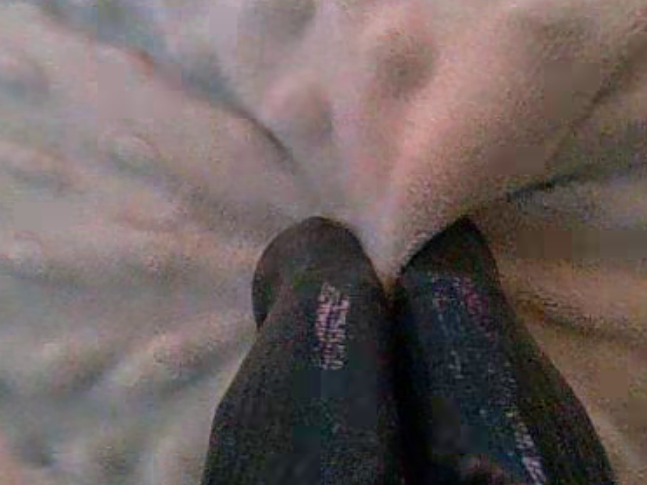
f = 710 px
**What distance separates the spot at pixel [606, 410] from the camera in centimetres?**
10.5 centimeters

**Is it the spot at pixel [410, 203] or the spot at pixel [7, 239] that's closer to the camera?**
the spot at pixel [410, 203]

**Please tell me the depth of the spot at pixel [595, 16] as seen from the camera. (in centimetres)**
9.3 centimeters

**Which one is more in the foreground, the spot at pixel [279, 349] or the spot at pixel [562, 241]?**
the spot at pixel [279, 349]

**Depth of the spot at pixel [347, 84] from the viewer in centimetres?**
10.1 centimeters

